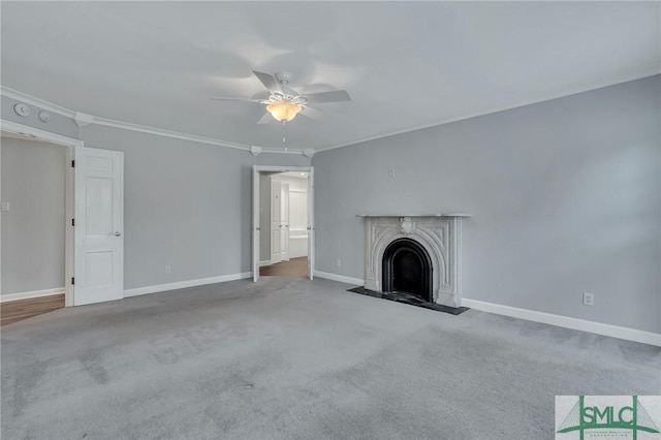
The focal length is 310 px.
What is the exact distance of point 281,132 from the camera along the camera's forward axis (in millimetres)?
4844

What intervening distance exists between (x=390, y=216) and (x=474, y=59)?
2.48 metres

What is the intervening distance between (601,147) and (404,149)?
2.31 metres

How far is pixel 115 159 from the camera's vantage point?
4.32 m

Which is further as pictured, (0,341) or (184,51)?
(0,341)

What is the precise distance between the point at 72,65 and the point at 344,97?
2.40m

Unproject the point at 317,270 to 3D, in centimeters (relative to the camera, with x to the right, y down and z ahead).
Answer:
(-25, 98, 610)

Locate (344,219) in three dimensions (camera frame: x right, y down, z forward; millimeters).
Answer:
(252, -9, 5648)

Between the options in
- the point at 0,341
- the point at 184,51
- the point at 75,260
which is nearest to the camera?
the point at 184,51

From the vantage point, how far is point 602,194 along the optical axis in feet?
10.3

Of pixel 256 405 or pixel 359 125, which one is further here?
pixel 359 125

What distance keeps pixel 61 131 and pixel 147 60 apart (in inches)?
86.9

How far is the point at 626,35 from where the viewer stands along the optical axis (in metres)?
2.31

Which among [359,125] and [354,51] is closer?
[354,51]

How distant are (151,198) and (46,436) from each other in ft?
11.9

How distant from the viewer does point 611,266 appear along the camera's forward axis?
3.09 metres

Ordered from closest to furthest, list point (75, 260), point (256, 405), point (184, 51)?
1. point (256, 405)
2. point (184, 51)
3. point (75, 260)

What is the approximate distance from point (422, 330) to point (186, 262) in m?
3.84

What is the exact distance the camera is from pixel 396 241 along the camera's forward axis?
4797 millimetres

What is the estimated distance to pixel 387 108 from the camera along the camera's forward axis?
385 cm

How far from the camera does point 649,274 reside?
2.91m

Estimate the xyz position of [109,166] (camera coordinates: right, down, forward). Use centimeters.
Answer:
(-303, -73, 429)

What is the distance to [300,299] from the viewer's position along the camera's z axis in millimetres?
4477
